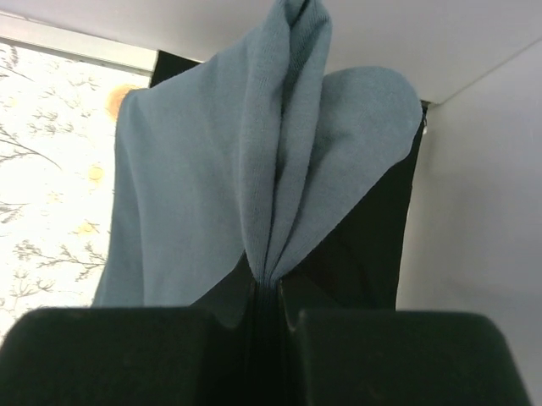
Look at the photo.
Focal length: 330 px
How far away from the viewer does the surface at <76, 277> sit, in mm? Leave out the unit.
274

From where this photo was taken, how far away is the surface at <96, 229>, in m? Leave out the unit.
0.279

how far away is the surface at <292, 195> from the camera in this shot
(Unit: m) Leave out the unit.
0.103

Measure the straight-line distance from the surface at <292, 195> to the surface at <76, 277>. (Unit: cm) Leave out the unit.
24.8

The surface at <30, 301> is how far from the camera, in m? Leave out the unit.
0.268

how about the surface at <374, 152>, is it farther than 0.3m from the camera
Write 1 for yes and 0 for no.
0

